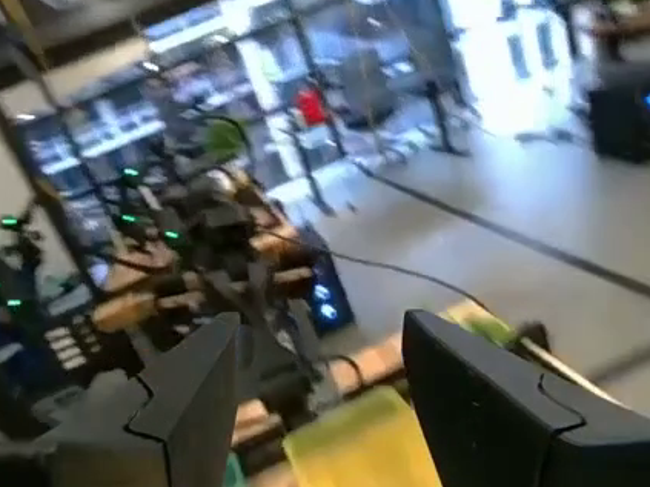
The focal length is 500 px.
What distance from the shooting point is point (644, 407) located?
65.22 inches

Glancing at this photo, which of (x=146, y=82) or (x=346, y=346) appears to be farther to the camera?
(x=146, y=82)

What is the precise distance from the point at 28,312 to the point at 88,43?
2.906 meters

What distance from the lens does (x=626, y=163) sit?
11.078ft

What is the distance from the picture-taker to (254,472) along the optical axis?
79.4 centimetres

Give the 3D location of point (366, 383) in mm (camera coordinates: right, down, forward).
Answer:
(71, 245, 881)

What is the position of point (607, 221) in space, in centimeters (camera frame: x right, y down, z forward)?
(150.3, -11.4, 278.9)

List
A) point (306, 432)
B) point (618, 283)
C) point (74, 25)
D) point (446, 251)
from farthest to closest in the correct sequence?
point (74, 25) → point (446, 251) → point (618, 283) → point (306, 432)

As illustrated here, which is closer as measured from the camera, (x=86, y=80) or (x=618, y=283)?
(x=618, y=283)

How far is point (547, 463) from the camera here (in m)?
0.065

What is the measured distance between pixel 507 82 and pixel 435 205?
1.834 m

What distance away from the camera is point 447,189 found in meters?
4.043

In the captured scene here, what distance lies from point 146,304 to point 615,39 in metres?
3.599

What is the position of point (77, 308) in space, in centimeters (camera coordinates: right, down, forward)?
(-93.5, 24.4, 181.5)

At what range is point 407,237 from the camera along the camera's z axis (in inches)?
136.40

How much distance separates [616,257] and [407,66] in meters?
2.835

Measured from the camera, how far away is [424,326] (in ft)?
0.343

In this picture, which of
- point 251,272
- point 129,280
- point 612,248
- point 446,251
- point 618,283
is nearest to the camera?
point 251,272

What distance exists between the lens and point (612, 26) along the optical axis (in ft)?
10.979

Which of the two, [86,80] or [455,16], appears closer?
[86,80]

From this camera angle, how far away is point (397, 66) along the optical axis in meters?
4.634

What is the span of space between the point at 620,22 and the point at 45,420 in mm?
3826

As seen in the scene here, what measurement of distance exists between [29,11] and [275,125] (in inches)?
82.78
